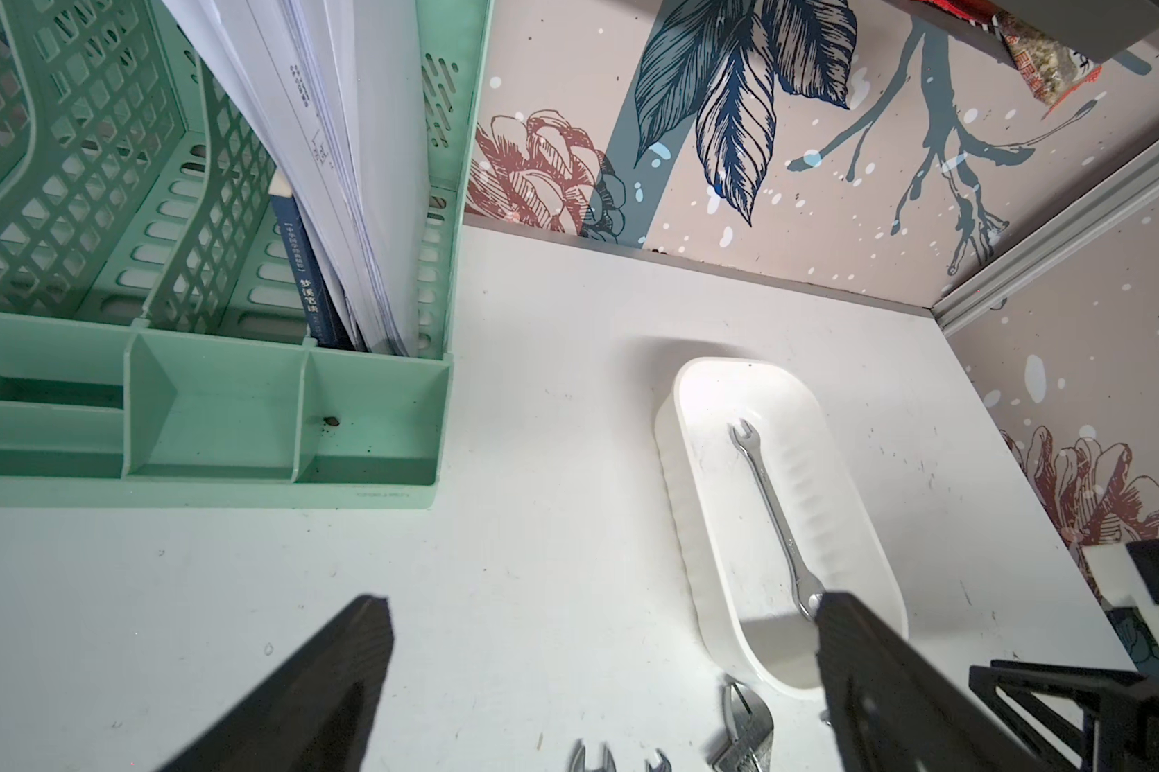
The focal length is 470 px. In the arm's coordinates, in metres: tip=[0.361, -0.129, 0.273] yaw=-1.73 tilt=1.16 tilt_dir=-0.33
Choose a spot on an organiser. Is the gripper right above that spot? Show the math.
Organiser: pixel (144, 386)
Going straight down, the gripper lands at: (451, 691)
Gap right in the image ~ -0.200 m
Gap up in the image ~ 0.126 m
Image right, in the arm's axes = (cos(yaw), sin(yaw)) = (cos(-1.73), sin(-1.73)) = (-0.159, -0.987)
Image up, in the arm's axes = (-sin(yaw), cos(yaw)) = (0.987, -0.159)
Move = gap right * image right + gap up * image up = -0.200 * (-0.159, -0.987) + 0.126 * (0.987, -0.159) = (0.156, 0.177) m
Target = tip + move = (0.361, -0.129) + (0.156, 0.177) = (0.517, 0.048) m
Length of the move = sqrt(0.156**2 + 0.177**2) = 0.236 m
Lined up (within 0.02 m)? 0.236 >= 0.02, so no
